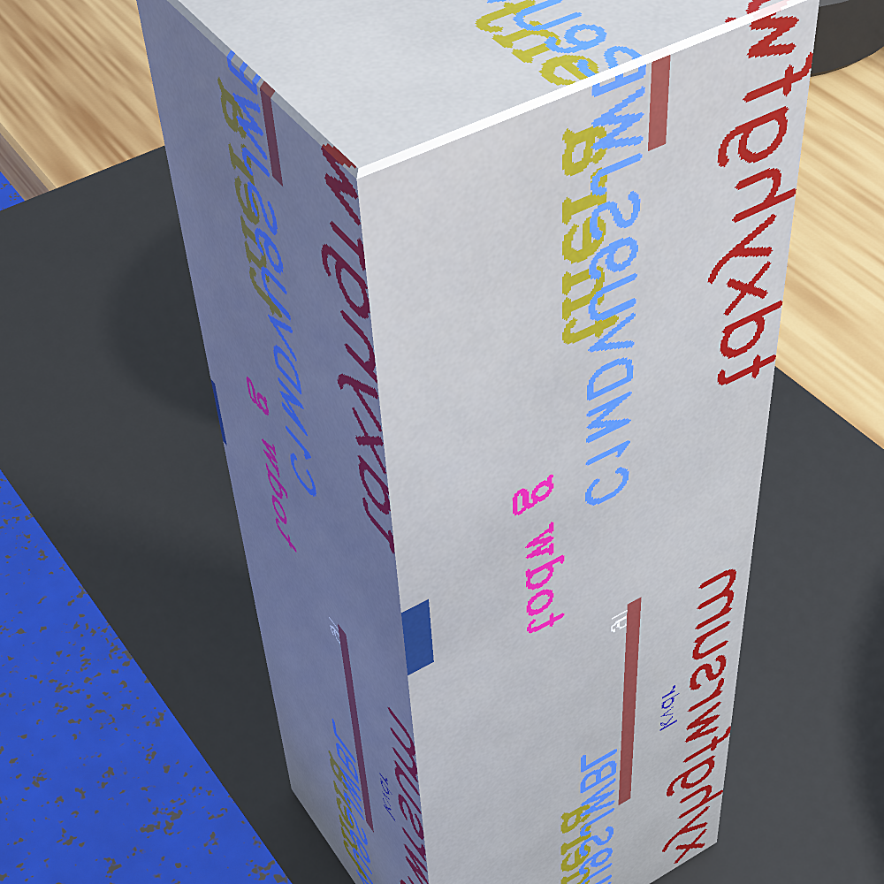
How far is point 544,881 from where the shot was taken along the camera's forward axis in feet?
1.11

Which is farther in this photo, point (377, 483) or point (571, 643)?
point (571, 643)

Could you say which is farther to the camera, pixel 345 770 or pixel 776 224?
pixel 345 770

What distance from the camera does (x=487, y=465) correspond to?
0.811ft

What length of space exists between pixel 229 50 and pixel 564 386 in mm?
69

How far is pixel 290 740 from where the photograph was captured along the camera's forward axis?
1.208 ft

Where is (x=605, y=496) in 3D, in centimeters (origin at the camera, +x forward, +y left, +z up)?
(26.9, -2.7, -0.9)

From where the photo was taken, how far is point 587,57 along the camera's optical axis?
0.709 ft

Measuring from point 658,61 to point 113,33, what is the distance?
474 mm

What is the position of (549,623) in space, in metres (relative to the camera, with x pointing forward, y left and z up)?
(0.282, -0.018, -0.031)

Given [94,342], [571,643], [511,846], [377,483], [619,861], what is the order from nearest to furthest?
[377,483]
[571,643]
[511,846]
[619,861]
[94,342]

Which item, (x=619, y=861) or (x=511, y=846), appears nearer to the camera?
(x=511, y=846)

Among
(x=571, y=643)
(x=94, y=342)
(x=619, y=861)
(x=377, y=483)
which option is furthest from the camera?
(x=94, y=342)

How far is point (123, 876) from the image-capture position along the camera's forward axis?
1437 mm

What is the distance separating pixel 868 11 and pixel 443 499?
40.8cm

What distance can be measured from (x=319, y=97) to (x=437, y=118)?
16 millimetres

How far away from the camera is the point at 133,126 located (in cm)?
60.0

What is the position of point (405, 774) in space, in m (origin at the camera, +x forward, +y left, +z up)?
(0.295, 0.007, -0.060)

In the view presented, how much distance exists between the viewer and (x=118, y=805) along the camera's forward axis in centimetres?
149.0

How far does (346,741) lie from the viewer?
32.3cm

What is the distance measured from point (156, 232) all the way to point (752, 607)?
9.68 inches

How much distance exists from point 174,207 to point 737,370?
33.2 centimetres

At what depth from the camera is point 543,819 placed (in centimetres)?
32.2
